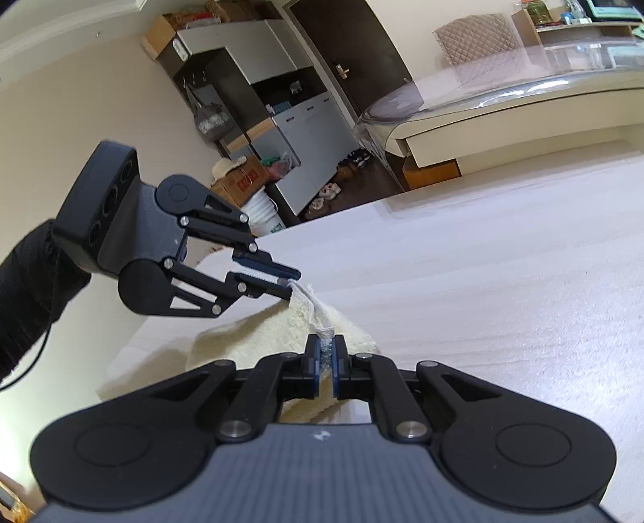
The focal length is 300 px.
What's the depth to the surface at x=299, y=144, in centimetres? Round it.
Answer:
246
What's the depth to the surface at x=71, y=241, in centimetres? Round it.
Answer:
14
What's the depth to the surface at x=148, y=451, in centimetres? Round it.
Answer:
4
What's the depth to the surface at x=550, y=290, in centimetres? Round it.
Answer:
14
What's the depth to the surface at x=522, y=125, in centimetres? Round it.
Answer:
22
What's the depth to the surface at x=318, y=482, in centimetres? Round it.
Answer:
4
